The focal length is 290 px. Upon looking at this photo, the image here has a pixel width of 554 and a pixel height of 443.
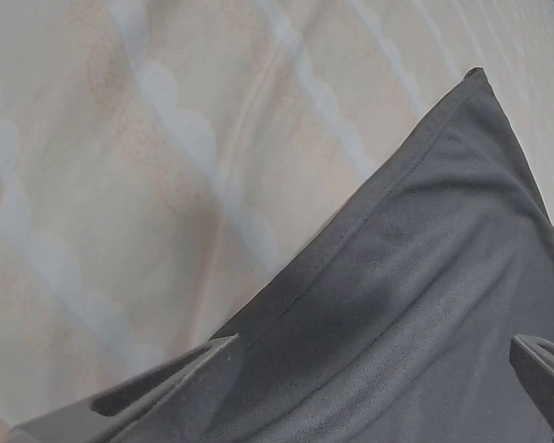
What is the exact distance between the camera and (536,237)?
246mm

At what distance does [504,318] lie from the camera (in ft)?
0.69

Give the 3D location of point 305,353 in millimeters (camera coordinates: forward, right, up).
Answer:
(138, 11, -64)

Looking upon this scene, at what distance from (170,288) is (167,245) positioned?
0.058 feet

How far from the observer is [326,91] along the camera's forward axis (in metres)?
0.16

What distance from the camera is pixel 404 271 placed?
0.544 feet

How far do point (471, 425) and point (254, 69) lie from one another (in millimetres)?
314

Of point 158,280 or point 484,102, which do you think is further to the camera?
point 484,102

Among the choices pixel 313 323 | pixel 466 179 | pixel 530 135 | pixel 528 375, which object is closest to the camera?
pixel 528 375

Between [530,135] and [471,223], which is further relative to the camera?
[530,135]

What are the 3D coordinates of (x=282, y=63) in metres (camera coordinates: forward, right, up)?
(0.148, -0.001, 0.084)

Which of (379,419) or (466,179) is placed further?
(466,179)

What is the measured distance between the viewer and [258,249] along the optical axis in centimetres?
14.0

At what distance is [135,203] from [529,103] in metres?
0.46

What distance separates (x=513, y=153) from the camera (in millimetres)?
227

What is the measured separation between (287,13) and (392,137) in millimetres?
101

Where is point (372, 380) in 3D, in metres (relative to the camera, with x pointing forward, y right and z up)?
(0.151, 0.049, -0.093)

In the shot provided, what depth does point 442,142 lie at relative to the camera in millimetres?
188

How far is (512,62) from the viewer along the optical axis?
0.27 meters

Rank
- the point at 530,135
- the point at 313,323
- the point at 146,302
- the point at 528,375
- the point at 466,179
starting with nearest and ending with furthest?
the point at 528,375, the point at 146,302, the point at 313,323, the point at 466,179, the point at 530,135

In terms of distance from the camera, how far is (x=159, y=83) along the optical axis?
125 millimetres

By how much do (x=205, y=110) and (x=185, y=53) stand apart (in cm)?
3.0
